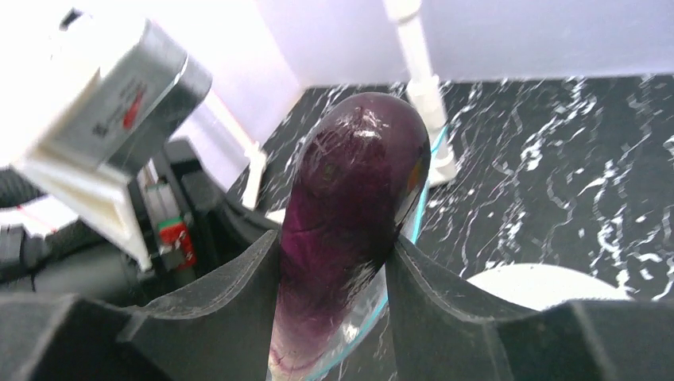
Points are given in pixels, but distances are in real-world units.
Please give distance of pixel (621, 147) from pixel (496, 237). Round it. 20 centimeters
Estimate the distance from the camera to pixel (474, 50). Round it. 60 centimeters
what depth is pixel (496, 237) at
Round it. 44 centimeters
Could you estimate how far pixel (223, 128) is from the camera? Round it. 77 centimeters
distance camera pixel (455, 48)
Round it. 62 centimeters
